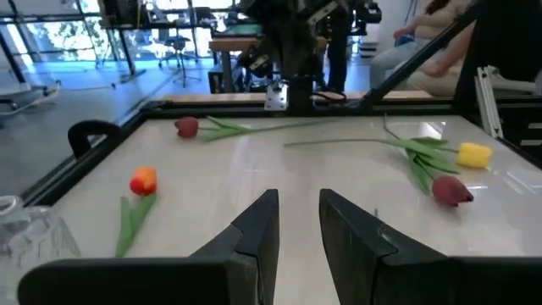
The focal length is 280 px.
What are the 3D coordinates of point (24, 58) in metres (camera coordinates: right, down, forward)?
(-3.557, -1.379, 3.884)

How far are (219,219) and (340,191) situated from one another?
0.174 meters

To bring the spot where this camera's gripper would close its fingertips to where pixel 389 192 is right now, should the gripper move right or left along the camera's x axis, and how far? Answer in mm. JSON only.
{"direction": "right", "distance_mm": 157}

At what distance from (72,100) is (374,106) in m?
4.069

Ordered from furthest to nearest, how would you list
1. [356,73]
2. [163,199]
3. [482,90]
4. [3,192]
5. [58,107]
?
[356,73]
[58,107]
[3,192]
[482,90]
[163,199]

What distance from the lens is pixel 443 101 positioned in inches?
25.90

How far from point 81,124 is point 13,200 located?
1.171 feet

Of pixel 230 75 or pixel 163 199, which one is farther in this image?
pixel 230 75

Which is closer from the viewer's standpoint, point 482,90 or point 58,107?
point 482,90

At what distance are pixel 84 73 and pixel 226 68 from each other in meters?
3.699

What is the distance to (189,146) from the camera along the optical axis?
53.1cm

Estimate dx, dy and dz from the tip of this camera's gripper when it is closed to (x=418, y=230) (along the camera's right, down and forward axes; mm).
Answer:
(166, 72, 222)

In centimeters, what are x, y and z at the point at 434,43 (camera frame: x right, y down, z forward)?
(33.1, -22.9, 55.8)

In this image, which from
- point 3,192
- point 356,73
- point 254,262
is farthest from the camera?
point 356,73

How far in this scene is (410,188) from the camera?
40.3 centimetres

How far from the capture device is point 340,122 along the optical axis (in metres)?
0.610

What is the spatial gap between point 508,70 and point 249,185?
2.041 feet

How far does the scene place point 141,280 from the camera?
0.119ft

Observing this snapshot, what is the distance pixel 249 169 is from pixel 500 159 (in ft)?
1.399

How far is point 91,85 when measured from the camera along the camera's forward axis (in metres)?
3.882

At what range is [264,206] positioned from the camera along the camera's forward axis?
89 mm

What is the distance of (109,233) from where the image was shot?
335 millimetres

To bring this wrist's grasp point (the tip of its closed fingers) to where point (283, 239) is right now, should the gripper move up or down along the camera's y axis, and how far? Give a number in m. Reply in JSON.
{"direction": "down", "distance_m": 0.080}

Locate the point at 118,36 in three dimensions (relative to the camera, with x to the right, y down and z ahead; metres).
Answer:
(-2.403, -1.843, 4.197)

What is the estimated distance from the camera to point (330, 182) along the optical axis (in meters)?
0.420

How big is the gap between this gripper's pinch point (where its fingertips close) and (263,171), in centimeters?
34.1
